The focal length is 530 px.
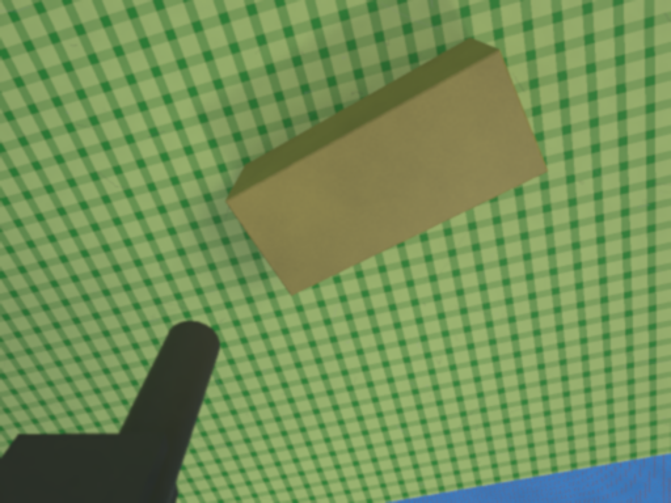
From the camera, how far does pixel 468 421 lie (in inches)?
10.69

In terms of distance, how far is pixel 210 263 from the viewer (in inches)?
9.14

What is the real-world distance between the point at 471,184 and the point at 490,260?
0.068 meters

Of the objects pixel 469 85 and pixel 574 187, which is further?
pixel 574 187

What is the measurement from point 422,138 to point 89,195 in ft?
0.462

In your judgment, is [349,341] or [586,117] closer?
[586,117]

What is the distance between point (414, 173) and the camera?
169 mm

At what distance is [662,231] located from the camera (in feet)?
0.728

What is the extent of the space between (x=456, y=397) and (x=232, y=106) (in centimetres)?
17.5

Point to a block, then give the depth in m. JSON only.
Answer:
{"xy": [388, 167], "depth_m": 0.169}

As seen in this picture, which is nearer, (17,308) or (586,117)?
(586,117)

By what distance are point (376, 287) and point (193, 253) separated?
82 millimetres

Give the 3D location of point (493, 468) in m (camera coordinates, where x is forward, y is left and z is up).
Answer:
(0.287, -0.086, -0.118)

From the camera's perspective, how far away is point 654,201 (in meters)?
0.216

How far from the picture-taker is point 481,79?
0.512ft

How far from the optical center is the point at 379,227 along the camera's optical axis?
0.585 ft

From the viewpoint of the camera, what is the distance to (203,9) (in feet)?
0.611

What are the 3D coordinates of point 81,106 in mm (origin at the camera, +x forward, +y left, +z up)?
(202, 97, 56)
